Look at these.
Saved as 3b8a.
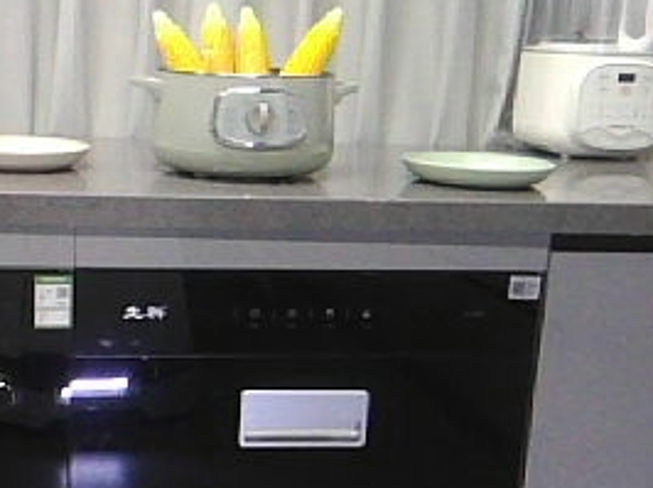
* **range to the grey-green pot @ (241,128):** 1.51 meters.
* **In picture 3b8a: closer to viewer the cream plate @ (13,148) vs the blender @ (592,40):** The cream plate.
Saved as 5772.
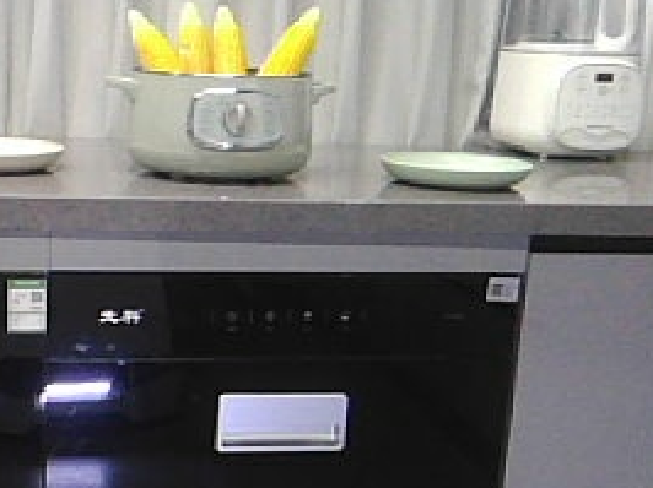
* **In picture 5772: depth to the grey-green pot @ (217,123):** 1.54 meters.
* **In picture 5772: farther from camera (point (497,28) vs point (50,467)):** Point (497,28).
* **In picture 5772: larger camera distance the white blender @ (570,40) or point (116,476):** The white blender @ (570,40).
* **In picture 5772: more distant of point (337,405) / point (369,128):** Point (369,128).
